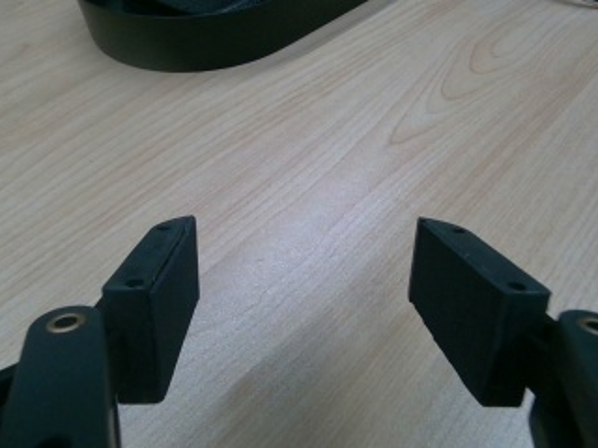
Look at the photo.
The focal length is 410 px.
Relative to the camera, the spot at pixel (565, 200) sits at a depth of 0.168 m.
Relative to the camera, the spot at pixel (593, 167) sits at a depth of 0.180 m.
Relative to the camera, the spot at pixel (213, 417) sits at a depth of 0.116 m.
